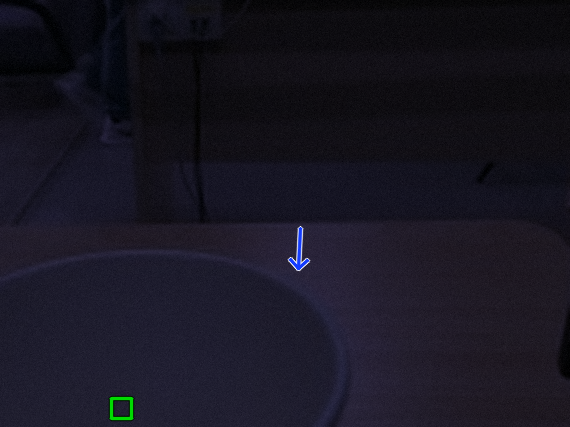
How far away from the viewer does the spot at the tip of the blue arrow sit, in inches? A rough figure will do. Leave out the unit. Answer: 16
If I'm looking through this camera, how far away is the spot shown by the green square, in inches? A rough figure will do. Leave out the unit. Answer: 7
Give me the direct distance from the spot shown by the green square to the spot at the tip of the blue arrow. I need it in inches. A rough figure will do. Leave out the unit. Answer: 9
